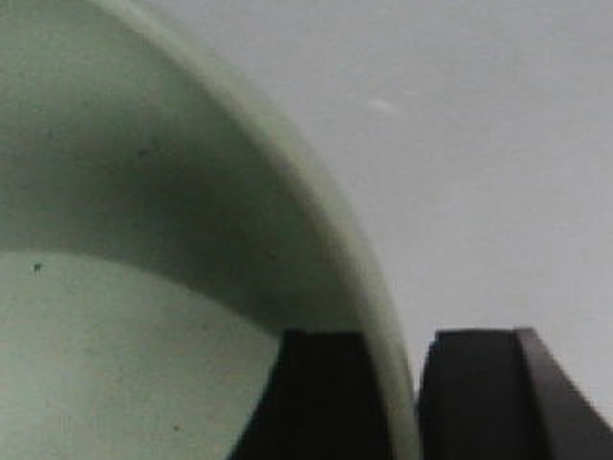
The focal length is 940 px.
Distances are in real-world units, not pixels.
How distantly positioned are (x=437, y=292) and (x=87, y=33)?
0.130 metres

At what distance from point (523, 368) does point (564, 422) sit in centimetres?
1.3

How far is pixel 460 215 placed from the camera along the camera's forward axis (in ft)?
0.807

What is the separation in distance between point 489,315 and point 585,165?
0.046m

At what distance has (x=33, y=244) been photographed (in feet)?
0.546

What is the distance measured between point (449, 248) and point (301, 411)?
153 millimetres

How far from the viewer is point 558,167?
240 mm

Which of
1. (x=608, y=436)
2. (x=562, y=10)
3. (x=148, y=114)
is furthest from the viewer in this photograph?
(x=562, y=10)

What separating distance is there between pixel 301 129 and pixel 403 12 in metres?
0.041

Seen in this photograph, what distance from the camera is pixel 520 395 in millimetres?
102

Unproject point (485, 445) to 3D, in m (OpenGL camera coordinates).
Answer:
(0.018, -0.021, -0.095)

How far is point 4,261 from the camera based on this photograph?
6.58 inches

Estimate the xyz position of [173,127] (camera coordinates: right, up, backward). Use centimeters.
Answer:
(-2.2, 1.7, -15.6)

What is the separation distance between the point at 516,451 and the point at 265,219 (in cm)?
7.4

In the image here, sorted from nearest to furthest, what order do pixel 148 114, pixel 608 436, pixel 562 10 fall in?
pixel 608 436
pixel 148 114
pixel 562 10

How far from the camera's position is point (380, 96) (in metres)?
0.248

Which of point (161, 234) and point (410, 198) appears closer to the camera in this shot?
point (161, 234)

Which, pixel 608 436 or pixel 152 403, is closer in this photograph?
pixel 608 436

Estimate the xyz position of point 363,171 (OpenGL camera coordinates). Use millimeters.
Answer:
(15, 15, -250)

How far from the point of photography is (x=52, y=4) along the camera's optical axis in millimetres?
147

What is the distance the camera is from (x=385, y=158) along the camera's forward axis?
249mm

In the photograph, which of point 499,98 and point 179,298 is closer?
point 179,298

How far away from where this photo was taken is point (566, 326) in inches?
9.56
